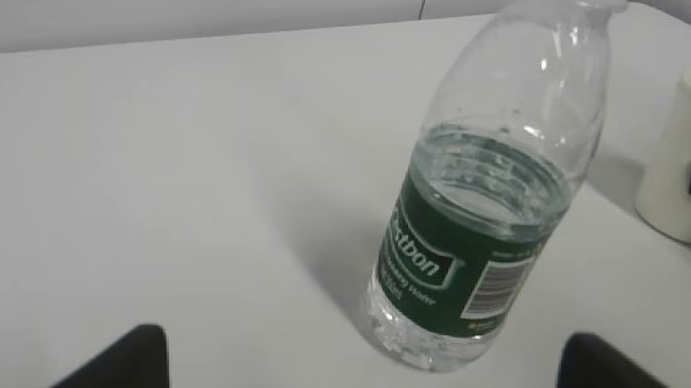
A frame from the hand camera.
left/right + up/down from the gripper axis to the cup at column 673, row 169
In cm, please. Move 17.4 cm right and 3.6 cm down.
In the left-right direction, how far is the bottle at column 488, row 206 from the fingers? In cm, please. About 4.0 cm right.
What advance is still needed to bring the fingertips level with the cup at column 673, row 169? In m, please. 0.226 m ahead.
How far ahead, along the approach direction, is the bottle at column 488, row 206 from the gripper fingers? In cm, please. Around 8.6 cm to go.
